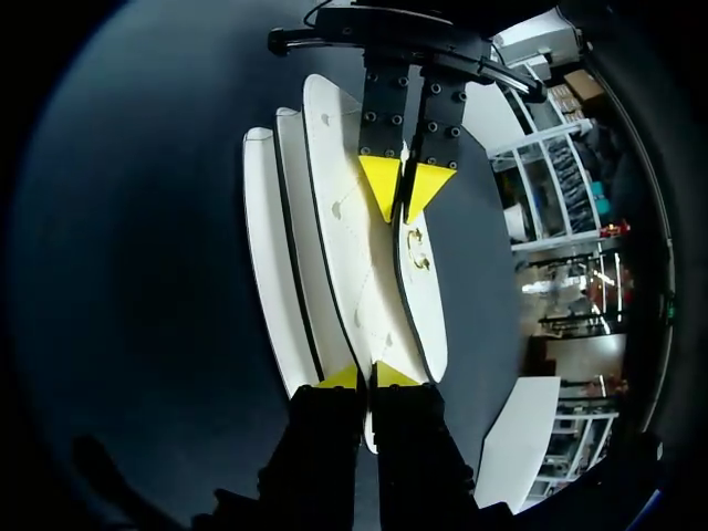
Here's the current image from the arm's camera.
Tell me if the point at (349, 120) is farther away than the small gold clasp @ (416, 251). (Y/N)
N
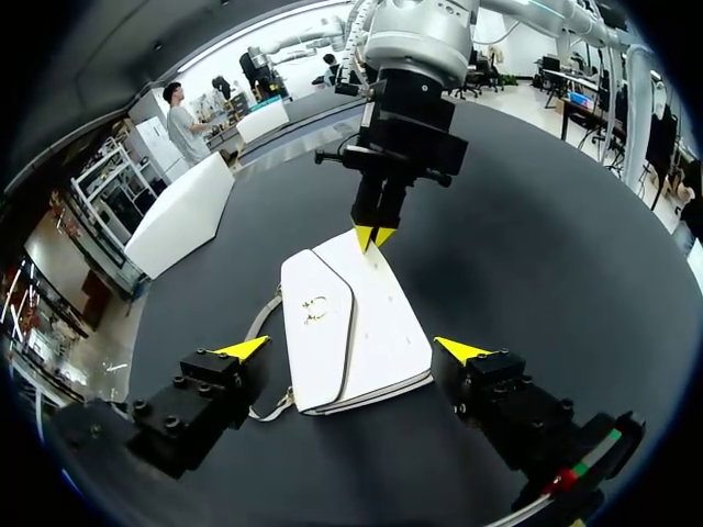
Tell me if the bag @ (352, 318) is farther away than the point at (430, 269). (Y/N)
N
